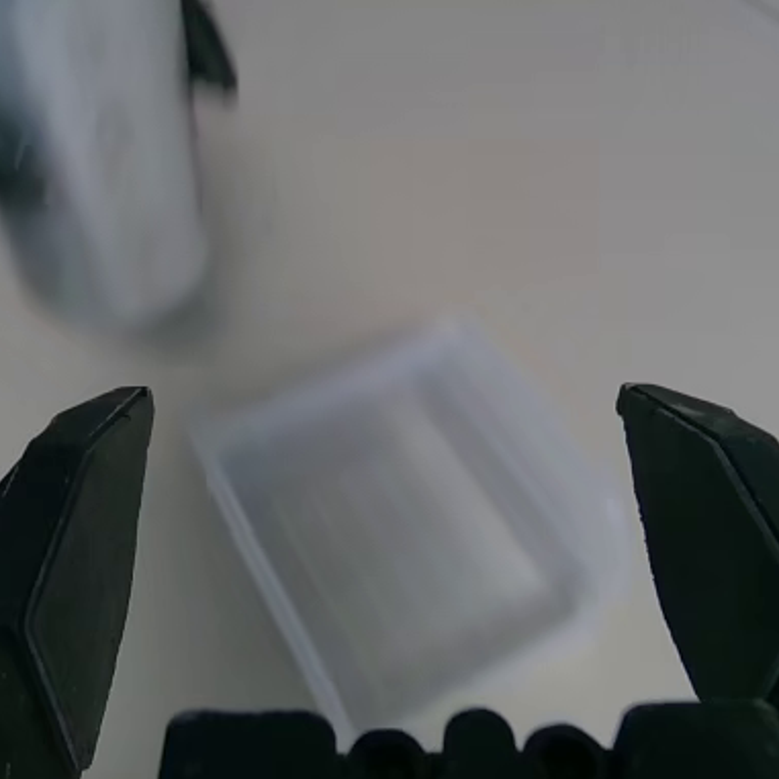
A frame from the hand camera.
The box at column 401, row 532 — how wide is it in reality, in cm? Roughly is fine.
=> The box at column 401, row 532: about 12cm.
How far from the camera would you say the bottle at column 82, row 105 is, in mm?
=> Looks like 186mm.
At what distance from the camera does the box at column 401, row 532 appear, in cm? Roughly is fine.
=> About 27cm.
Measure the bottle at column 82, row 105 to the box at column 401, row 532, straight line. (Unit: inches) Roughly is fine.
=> Roughly 7in in a straight line.
